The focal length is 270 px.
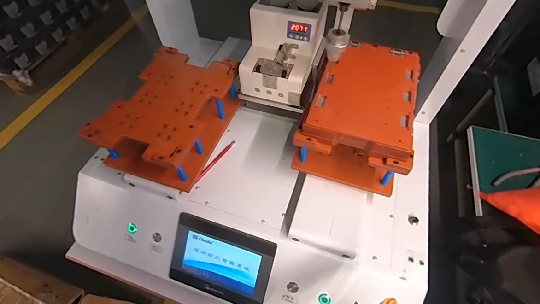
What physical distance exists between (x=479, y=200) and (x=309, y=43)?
0.440 metres

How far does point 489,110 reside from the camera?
1120 mm

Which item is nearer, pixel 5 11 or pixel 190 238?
pixel 190 238

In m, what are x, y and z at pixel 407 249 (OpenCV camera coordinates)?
(0.244, 0.174, 0.484)

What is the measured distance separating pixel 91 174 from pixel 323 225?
0.496m

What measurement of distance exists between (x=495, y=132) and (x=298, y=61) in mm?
467

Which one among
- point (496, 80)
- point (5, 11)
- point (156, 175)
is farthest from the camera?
point (5, 11)

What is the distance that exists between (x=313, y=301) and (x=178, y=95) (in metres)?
0.467

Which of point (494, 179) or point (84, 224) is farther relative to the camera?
point (84, 224)

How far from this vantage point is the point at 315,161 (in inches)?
21.35

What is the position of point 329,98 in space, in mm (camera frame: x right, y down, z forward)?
(102, -91, 467)

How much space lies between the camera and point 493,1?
0.430 meters

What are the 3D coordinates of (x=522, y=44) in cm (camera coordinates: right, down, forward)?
(135.3, -57.4, 145.6)

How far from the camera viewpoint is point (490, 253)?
0.439m

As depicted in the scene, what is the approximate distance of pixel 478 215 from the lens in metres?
0.501

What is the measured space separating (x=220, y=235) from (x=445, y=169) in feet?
4.290

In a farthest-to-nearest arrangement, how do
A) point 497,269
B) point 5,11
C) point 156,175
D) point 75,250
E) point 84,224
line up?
point 5,11 → point 75,250 → point 84,224 → point 156,175 → point 497,269

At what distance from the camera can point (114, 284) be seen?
1033 mm

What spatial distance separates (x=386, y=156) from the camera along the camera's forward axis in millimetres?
429

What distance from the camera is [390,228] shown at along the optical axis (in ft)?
1.661

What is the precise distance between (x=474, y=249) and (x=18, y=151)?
2035 mm

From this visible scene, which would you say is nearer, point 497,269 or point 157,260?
point 497,269

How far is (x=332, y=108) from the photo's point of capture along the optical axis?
45.7 cm
